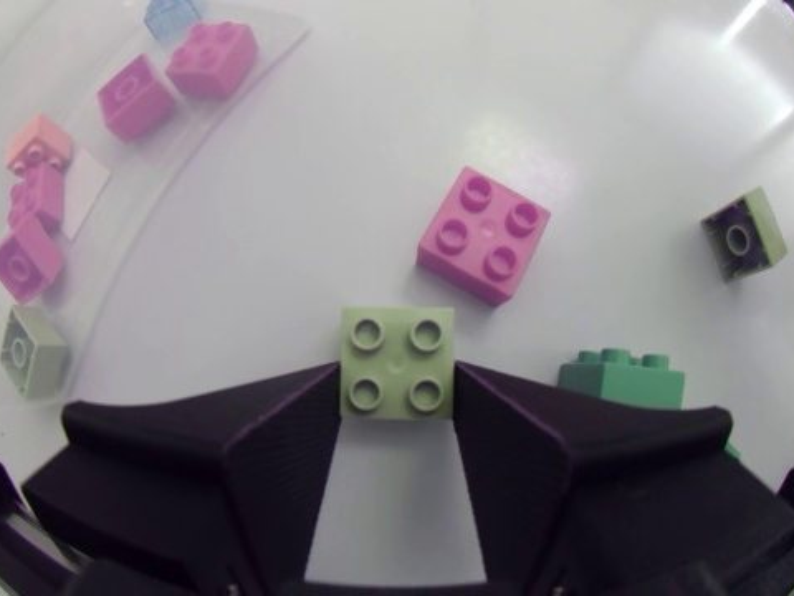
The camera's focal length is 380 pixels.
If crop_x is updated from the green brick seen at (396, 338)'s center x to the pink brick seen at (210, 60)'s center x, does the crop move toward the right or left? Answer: Left
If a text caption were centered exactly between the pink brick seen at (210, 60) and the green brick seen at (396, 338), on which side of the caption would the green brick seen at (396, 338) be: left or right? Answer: Right
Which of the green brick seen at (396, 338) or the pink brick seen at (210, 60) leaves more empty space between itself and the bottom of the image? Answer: The pink brick
